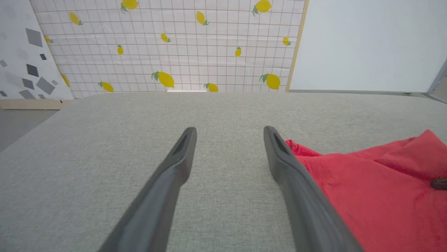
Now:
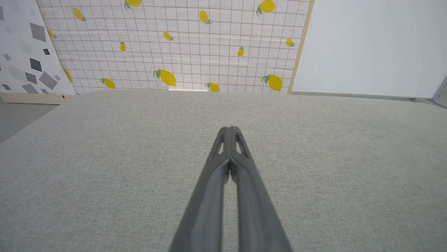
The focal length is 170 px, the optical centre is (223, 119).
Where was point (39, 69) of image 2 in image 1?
[36, 74]
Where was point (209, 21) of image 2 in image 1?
[206, 22]
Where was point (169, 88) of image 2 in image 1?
[167, 90]
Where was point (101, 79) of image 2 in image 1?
[99, 83]
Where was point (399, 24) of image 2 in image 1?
[393, 20]
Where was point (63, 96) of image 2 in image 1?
[60, 101]
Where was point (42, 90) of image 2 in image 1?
[39, 95]
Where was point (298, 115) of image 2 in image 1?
[298, 112]
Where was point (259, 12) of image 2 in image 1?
[256, 11]
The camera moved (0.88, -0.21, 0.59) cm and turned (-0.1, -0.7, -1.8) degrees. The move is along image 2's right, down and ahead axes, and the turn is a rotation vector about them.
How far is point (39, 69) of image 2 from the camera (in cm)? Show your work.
In image 1: (36, 74)
Lens distortion: too large to triangulate
Depth by eye: about 91.5 cm
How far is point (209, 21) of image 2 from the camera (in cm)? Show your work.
In image 1: (206, 22)
Lens distortion: small
Corrected for the turn = (206, 22) rotated by (0.1, 0.7, 1.8) degrees = (211, 21)
Disparity in x = 211 - 209 = 2 px, too small to triangulate
Depth by eye: about 77.8 cm
